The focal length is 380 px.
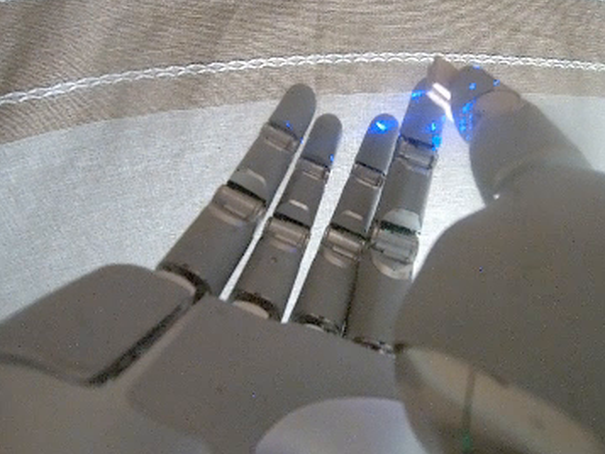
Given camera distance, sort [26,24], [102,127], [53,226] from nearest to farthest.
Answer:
[26,24] < [102,127] < [53,226]

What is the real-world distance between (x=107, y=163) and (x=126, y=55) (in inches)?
6.25

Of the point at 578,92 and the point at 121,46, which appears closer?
the point at 121,46

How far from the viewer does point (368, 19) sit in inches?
22.95

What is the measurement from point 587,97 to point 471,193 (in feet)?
0.922

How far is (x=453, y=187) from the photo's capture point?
2.453 ft

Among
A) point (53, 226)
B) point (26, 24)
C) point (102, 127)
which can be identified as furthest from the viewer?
point (53, 226)

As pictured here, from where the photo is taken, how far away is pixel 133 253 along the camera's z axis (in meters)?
0.717

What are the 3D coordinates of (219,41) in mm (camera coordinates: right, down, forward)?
(-117, -249, 572)

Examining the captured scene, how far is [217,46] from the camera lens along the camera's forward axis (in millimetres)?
575

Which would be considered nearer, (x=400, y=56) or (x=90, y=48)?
(x=90, y=48)

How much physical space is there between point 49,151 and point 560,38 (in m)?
0.865

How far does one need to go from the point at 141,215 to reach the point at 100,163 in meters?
0.099

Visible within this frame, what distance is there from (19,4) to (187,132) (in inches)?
9.27

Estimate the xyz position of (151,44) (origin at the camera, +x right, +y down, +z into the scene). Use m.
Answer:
(-0.209, -0.237, 0.566)

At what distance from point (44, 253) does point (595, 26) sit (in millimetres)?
1039

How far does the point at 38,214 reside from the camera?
660mm

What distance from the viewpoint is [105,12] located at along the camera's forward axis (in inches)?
21.26

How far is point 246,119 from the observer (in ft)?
2.065

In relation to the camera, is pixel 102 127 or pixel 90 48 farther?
pixel 102 127

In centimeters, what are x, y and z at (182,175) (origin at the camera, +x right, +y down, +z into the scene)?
(-19.6, -7.9, 66.0)

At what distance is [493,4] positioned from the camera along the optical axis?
598 millimetres

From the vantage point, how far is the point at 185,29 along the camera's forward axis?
0.562m
